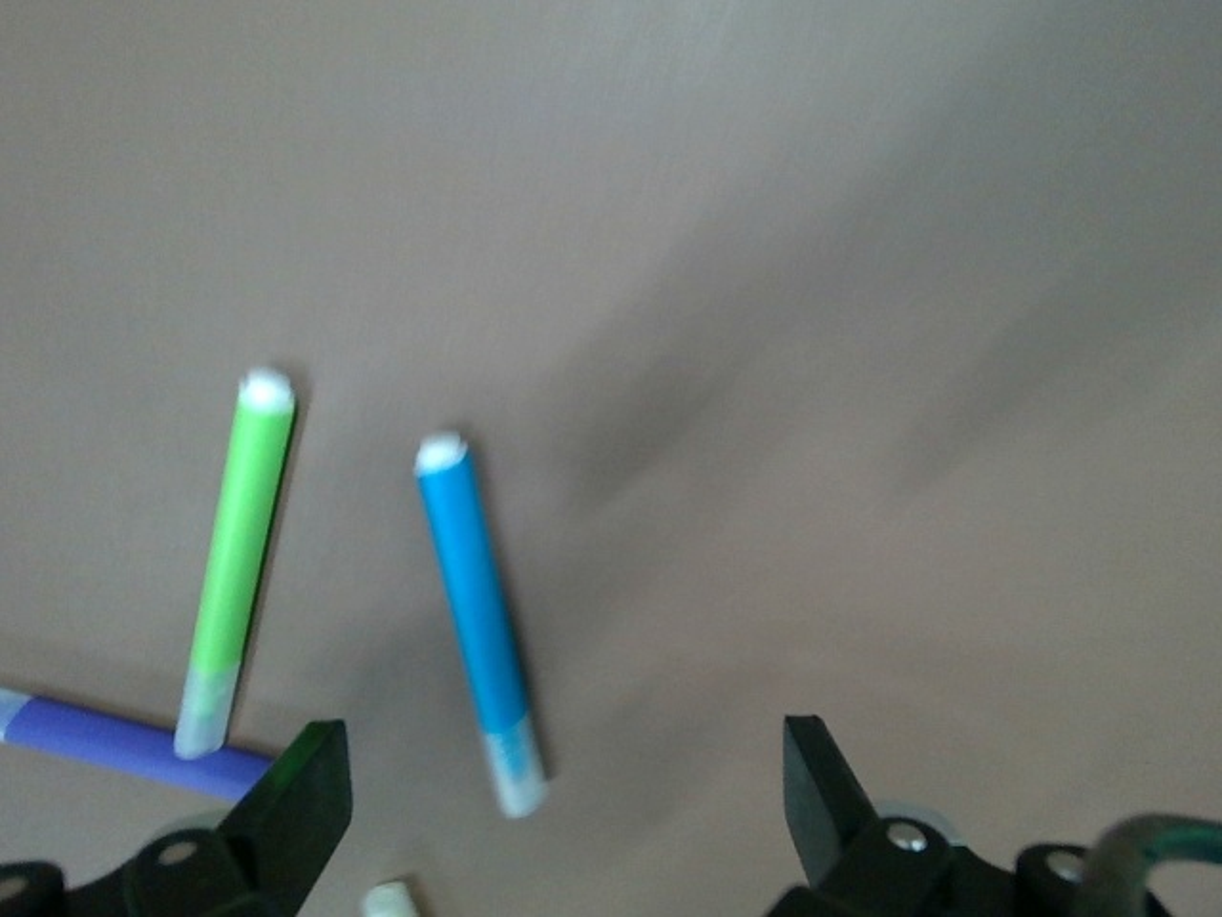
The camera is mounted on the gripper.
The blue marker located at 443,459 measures 16 mm across.
